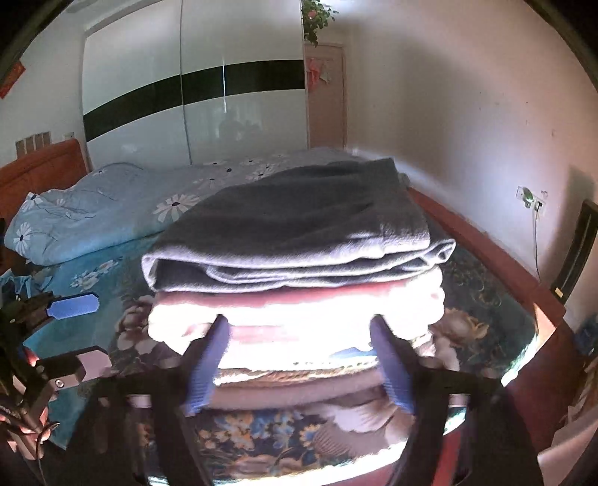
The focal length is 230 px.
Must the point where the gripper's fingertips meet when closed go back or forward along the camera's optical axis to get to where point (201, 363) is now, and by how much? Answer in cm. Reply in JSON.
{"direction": "back", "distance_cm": 5.4}

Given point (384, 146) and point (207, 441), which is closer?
point (207, 441)

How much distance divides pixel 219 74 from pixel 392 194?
6.423ft

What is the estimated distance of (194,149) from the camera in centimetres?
164.9

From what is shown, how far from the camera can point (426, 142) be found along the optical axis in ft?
5.79

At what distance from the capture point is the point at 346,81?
2.76 meters

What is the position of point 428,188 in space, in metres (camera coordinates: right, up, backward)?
(1.290, 0.670, -1.934)

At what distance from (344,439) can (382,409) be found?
6.1 centimetres

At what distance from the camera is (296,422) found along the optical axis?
22.7 cm

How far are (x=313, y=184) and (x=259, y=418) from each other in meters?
0.28

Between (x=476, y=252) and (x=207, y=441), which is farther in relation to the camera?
(x=476, y=252)

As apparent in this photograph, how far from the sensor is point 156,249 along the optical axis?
150mm

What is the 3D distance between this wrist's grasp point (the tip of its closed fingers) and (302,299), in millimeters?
46

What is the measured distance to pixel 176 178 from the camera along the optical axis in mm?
1137

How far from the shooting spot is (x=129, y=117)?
128.5 cm

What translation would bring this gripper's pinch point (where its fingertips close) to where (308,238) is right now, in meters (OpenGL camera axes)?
(0.007, 0.050, -0.036)

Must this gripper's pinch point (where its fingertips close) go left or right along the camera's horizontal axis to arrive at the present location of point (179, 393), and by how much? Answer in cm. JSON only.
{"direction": "left", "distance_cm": 4.0}

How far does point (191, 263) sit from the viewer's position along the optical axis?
0.17 metres

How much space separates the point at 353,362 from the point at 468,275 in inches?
14.58

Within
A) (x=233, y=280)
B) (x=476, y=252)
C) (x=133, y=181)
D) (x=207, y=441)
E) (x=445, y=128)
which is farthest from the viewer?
(x=445, y=128)

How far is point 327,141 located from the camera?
3.32 m

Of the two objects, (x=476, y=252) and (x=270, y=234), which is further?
(x=476, y=252)

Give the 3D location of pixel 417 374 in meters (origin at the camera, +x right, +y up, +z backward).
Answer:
(0.043, -0.042, -0.067)

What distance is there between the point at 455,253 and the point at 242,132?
5.920ft

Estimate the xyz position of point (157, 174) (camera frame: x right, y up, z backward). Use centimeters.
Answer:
(-101.0, 59.5, -134.6)

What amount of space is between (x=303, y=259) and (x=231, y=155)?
1915mm

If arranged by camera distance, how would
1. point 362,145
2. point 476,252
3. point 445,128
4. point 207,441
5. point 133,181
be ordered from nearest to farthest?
1. point 207,441
2. point 476,252
3. point 133,181
4. point 445,128
5. point 362,145
